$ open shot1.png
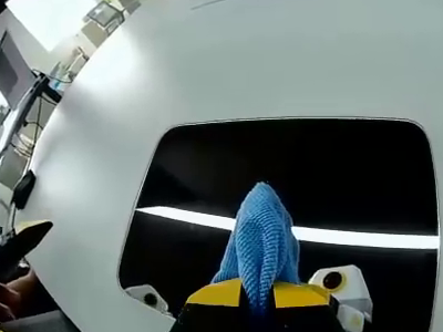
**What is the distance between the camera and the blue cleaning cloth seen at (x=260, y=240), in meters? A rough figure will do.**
0.10 m

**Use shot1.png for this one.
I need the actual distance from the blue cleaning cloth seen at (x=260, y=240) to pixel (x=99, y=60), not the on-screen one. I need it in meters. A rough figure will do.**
0.71 m

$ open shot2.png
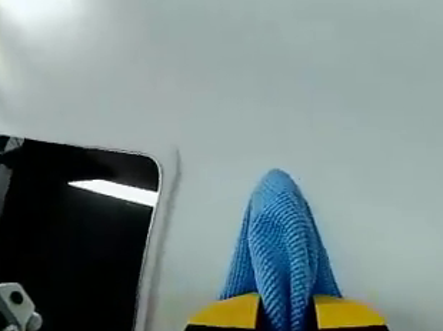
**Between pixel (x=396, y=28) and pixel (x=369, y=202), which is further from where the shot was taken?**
pixel (x=396, y=28)

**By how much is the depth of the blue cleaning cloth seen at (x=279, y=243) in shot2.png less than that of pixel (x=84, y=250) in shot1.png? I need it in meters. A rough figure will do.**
0.12 m

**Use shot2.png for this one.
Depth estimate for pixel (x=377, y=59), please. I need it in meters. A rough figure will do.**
0.15 m

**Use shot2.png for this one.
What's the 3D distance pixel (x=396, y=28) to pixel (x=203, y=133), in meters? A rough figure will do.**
0.14 m

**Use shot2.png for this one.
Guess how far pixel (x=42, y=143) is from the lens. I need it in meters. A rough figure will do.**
0.20 m

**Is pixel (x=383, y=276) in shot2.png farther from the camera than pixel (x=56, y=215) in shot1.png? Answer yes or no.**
no

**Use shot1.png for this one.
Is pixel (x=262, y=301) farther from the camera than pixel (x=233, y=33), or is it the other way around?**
pixel (x=233, y=33)

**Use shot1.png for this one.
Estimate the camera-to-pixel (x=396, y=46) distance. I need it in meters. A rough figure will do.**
0.16 m

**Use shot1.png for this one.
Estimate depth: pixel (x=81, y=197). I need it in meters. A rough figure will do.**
0.26 m

